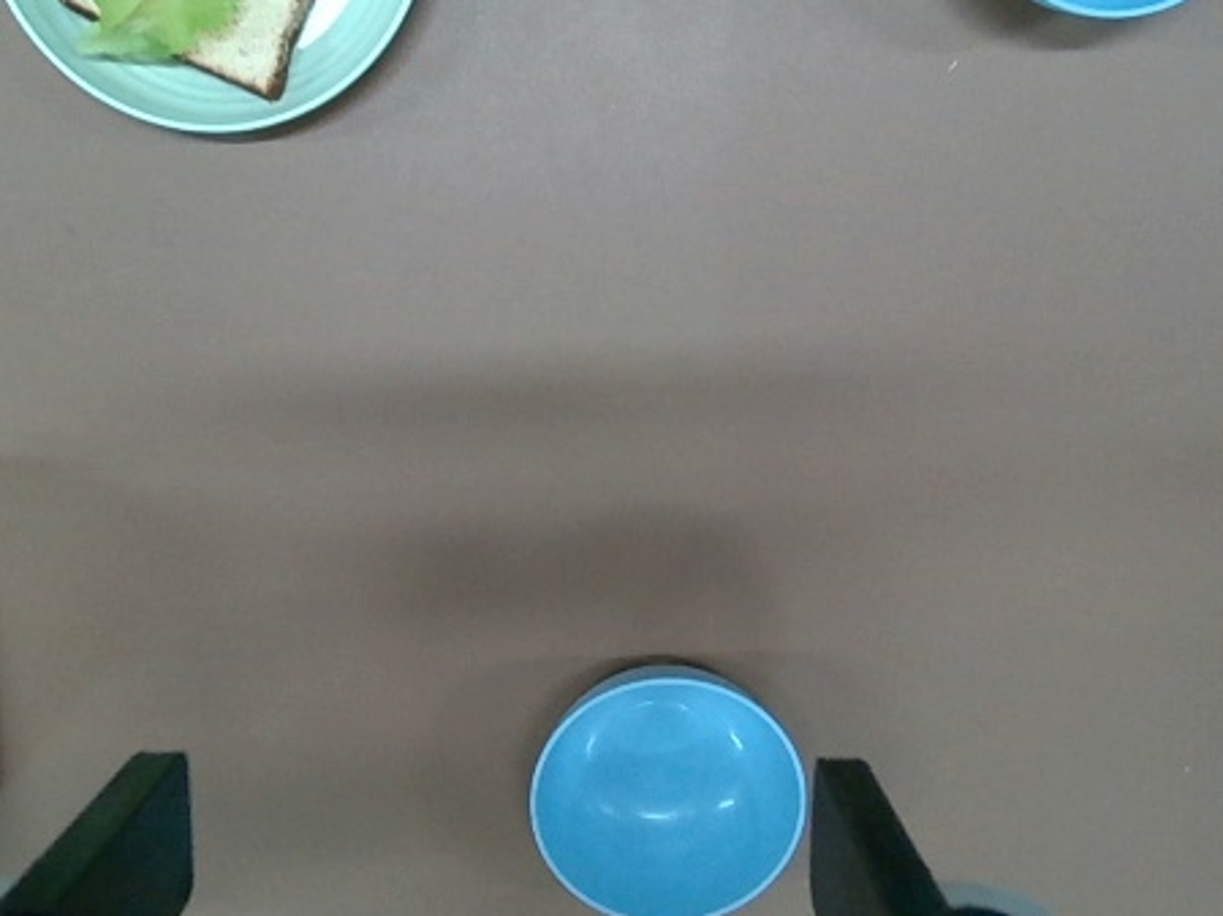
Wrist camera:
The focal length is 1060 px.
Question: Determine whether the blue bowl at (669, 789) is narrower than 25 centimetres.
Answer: yes

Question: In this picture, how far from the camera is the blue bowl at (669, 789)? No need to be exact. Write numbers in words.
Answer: fifty-six centimetres

